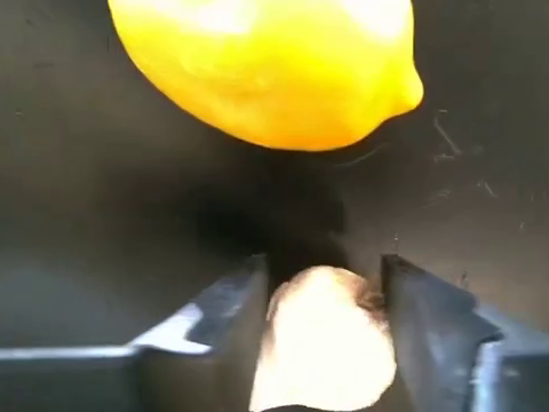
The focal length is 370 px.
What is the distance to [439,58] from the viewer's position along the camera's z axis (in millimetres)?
114

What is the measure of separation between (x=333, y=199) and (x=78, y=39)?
3.51 inches

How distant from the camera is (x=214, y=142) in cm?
11.7

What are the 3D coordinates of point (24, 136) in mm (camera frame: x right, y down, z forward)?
(-74, -20, 113)

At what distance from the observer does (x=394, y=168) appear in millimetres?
122

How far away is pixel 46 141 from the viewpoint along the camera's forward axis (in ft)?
0.374

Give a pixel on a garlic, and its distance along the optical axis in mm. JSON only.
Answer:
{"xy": [325, 337], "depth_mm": 94}

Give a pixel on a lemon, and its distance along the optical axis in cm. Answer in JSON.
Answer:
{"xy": [264, 57], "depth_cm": 6.7}

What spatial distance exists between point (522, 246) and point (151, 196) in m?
0.133

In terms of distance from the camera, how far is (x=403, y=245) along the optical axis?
129 millimetres

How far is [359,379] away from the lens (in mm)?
92

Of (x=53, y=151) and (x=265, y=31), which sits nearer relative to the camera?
(x=265, y=31)

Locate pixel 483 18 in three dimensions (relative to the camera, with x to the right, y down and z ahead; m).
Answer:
(0.065, -0.059, 0.112)

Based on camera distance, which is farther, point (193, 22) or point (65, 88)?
point (65, 88)

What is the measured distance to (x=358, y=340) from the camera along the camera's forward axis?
0.306 feet

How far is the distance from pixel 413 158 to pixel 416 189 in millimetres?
11

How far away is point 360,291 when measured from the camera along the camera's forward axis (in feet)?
0.329

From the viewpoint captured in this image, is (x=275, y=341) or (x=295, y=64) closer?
(x=295, y=64)

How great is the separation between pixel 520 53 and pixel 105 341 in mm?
170
